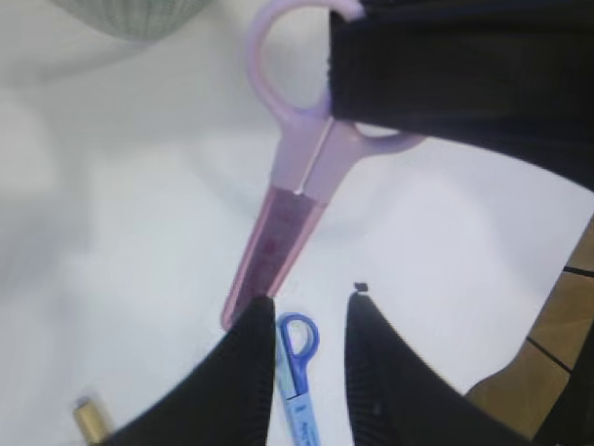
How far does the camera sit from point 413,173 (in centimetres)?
40.2

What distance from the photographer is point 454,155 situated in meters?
0.42

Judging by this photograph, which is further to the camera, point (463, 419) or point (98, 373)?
point (98, 373)

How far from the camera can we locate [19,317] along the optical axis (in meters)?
0.30

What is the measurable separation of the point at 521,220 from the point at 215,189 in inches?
10.96

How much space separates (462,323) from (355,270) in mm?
107

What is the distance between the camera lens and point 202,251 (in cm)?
33.9

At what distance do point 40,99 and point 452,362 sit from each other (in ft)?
1.19

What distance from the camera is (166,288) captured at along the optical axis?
0.33 meters

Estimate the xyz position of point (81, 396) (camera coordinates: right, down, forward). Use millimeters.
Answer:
(-134, 108, 307)

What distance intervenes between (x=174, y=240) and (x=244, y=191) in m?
0.06

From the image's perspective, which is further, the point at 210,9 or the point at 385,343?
the point at 210,9

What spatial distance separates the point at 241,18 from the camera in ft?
1.20

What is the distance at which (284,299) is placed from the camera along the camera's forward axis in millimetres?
355

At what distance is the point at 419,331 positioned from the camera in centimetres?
39.1

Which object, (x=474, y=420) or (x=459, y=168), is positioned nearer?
(x=474, y=420)

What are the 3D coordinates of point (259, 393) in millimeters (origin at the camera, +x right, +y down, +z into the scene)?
(-7, 32, 93)
